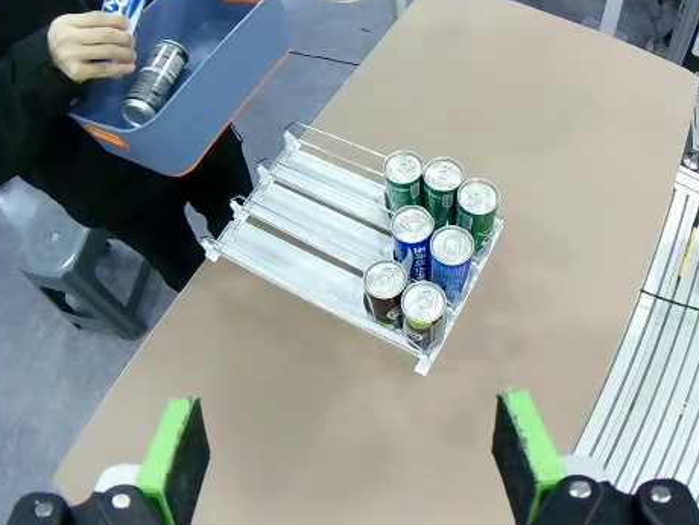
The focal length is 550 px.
farther one between point [363, 379] and the dispenser near [297, 192] = The dispenser near [297, 192].
point [321, 212] z distance from camera = 829 mm.
point [272, 279] depth (from camera) = 789 mm.
point [120, 75] vs point [34, 472] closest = Point [120, 75].
the dispenser near [297, 192] ↔ point [321, 212] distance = 57 mm.
camera-to-point [546, 104] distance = 874 mm.
camera-to-point [602, 288] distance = 725 mm.
